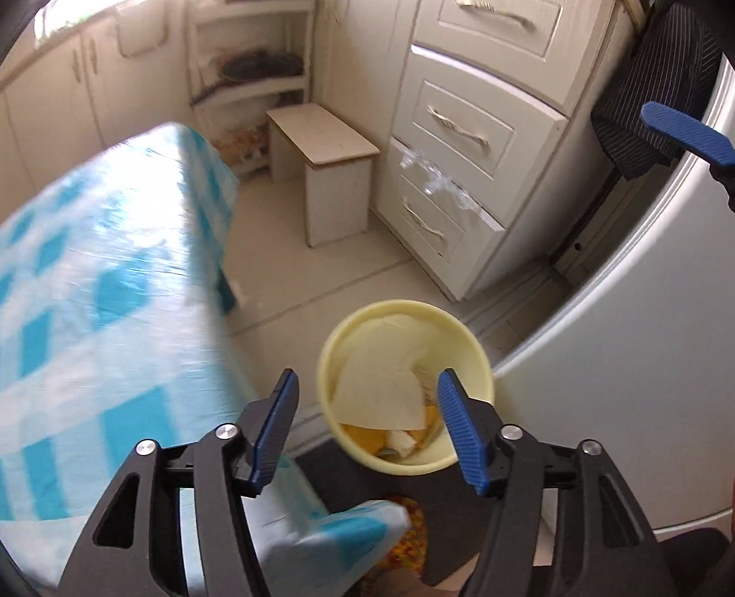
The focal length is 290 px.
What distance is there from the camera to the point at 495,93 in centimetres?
32.7

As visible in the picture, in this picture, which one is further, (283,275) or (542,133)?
(283,275)

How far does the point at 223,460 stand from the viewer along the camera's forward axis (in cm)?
6.0

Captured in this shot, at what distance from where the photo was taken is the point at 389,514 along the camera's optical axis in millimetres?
194

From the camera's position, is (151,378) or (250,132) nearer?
(151,378)

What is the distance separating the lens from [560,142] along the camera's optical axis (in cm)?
30.3

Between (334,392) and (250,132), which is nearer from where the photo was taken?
(334,392)

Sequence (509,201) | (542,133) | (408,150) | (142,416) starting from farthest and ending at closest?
(408,150), (509,201), (542,133), (142,416)

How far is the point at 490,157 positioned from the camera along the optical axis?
400 mm

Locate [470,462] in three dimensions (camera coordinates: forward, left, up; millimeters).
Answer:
(72, -30, -48)

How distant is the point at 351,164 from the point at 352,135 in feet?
0.350

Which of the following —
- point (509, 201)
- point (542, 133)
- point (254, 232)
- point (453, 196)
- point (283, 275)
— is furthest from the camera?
point (254, 232)

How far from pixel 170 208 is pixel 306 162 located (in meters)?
0.430

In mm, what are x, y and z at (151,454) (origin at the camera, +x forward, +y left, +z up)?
(55, 60, -43)

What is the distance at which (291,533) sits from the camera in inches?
3.85

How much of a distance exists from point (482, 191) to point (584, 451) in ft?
1.544

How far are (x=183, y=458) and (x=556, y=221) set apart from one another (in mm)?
828

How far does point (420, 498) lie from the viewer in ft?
1.481

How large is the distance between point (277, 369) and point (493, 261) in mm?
485

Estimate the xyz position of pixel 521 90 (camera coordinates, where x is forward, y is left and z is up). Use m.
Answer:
(0.295, -0.221, 0.299)

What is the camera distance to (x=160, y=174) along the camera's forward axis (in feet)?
0.740

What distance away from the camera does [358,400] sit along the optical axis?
40.7cm

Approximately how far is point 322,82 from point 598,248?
40.01 inches
